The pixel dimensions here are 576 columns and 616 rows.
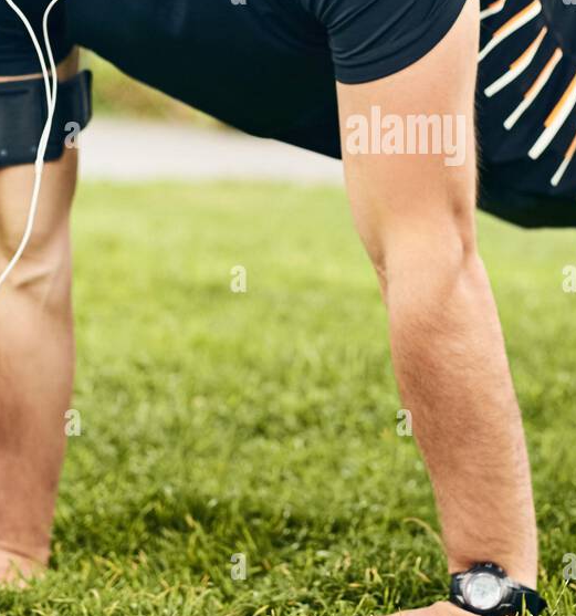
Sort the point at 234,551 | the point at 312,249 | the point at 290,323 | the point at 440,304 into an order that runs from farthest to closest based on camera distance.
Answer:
the point at 312,249 → the point at 290,323 → the point at 234,551 → the point at 440,304

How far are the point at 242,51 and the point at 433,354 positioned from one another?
23.9 inches

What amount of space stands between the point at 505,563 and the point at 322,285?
3.13 m

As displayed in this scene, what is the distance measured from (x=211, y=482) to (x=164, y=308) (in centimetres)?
196

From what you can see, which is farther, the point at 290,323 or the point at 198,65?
the point at 290,323

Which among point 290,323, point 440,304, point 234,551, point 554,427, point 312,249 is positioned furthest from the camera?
point 312,249

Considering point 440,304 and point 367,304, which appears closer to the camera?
point 440,304

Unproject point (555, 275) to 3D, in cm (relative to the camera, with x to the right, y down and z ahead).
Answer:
(97, -11, 570)

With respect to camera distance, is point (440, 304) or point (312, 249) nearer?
point (440, 304)

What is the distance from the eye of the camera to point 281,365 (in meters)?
4.35

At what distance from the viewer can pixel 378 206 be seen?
235 cm

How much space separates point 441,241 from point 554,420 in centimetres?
157

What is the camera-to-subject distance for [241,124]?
2839 mm

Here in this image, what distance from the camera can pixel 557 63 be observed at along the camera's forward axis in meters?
2.64

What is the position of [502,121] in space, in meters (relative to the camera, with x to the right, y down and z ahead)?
(0.36, -0.31, 2.63)

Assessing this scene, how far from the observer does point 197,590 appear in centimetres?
276

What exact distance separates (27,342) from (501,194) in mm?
898

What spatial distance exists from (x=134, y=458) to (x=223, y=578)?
0.77 meters

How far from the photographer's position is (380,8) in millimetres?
2219

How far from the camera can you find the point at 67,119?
2.90 m

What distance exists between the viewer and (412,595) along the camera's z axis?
109 inches

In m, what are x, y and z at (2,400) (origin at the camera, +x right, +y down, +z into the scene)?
(-0.51, 0.16, 2.90)

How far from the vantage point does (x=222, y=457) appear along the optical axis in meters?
3.56
